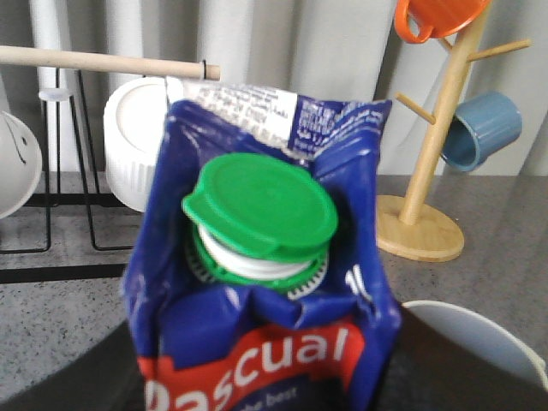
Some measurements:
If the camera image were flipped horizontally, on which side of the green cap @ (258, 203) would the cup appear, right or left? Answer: left
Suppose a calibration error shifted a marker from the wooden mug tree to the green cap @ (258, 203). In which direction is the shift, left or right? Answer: left
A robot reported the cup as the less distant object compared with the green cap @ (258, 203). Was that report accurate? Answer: no
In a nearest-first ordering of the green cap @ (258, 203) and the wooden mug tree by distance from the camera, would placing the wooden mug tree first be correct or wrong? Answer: wrong
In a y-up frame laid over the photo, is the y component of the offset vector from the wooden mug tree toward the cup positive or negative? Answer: positive
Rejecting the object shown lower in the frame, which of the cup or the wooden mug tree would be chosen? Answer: the cup
